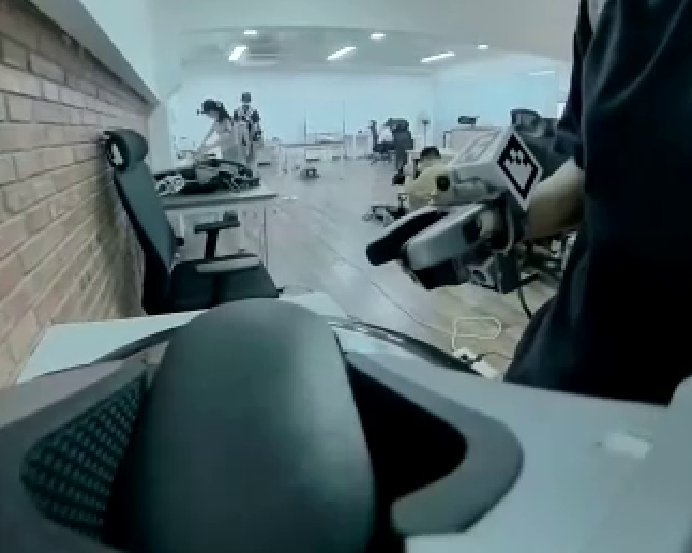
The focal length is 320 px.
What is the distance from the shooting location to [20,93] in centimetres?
34.6

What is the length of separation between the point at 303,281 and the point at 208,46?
4.43 meters

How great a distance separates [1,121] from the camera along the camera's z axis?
11.85 inches

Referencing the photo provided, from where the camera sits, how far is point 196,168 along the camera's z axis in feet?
5.76

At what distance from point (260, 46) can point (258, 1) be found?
241.6 centimetres

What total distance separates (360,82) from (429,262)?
5.99 metres

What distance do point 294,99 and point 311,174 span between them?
1381 mm

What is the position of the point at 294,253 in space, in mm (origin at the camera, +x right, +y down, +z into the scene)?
(-474, -205, 3044)

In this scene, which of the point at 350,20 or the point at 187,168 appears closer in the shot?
the point at 187,168

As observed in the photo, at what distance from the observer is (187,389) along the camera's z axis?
0.09 m

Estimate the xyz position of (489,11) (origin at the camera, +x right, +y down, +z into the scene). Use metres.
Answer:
(2.013, -3.037, 3.207)

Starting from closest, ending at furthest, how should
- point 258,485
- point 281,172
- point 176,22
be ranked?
point 258,485
point 176,22
point 281,172

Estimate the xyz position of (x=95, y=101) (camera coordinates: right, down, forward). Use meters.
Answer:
(-0.898, -0.623, 0.820)

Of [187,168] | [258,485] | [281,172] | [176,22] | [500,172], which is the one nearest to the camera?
[258,485]

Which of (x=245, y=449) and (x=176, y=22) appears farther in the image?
(x=176, y=22)

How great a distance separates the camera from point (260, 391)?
0.10 metres

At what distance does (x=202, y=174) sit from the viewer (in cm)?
172.2

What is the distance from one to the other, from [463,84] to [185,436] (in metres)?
6.35

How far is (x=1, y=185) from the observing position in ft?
1.06

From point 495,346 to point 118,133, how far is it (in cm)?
217.2

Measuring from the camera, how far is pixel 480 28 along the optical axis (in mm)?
3316

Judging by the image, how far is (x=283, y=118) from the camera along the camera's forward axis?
513.5cm

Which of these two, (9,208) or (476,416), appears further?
(9,208)
